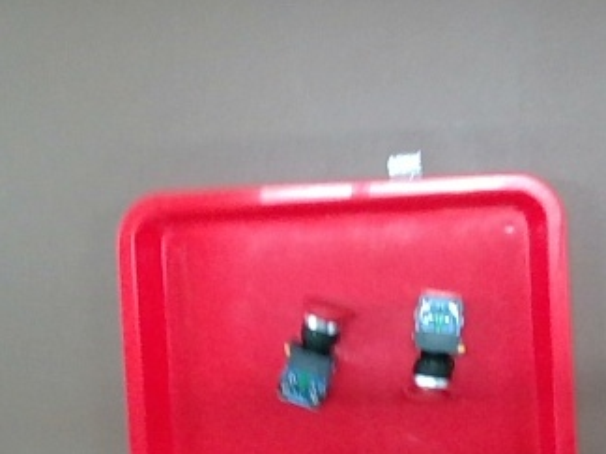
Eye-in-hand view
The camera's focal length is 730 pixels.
In three-dimensional space, how far apart are pixel 560,430 and the red tray @ 158,363?

Around 30.9 cm

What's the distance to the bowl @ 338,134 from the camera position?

I can't see the bowl here.

